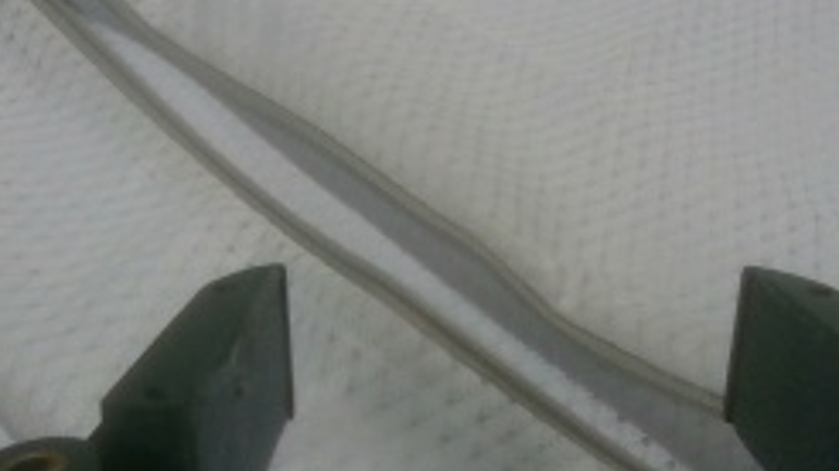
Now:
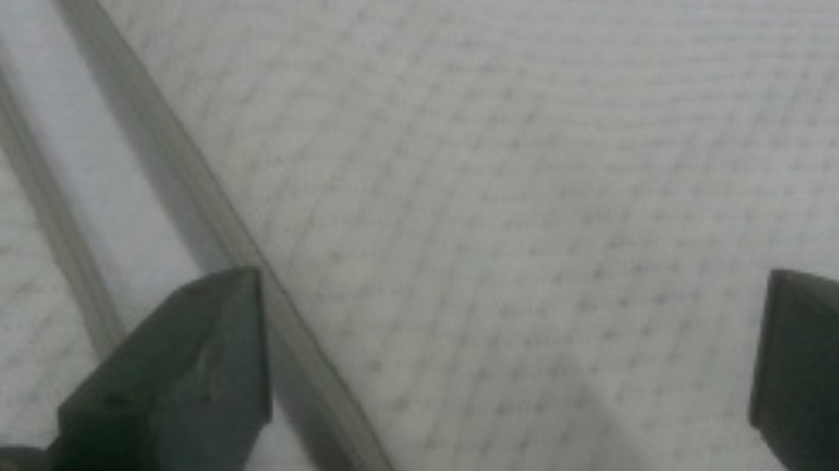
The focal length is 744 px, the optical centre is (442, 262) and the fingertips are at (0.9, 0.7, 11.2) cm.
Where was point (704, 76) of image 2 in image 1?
[630, 17]
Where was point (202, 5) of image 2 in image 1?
[299, 49]
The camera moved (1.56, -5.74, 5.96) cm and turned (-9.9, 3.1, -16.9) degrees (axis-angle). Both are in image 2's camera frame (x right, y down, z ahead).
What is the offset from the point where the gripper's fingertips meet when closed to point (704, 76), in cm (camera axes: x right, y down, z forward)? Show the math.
In image 1: (630, 17)
Lens distortion: small
With the camera's turn undone = (630, 17) rotated by (9.9, -3.1, 16.9) degrees = (685, -63)
Shift in y = -63 − 76 = -139 px
Pixels from centre = -63 − 262 = -325 px
Depth = (focal length × move down − pixels from centre × move ahead) / shift = (744 × (-5.74) − (-325) × 5.96) / (-139) = (-4270.56 − (-1937)) / (-139) = -2333.56 / (-139) = 16.8 cm
Right of the camera = (x − centre x) × depth / focal length = (704 − 442) × 16.8 / 744 = 5.9 cm
Down from the camera = (y − centre y) × depth / focal length = (76 − 262) × 16.8 / 744 = -4.2 cm
From the fingertips = (right, down, depth) − fingertips = (5.9, -4.2, 16.8) − (0.9, 0.7, 11.2) = (5.0, -4.9, 5.6) cm
Between the fingers? no
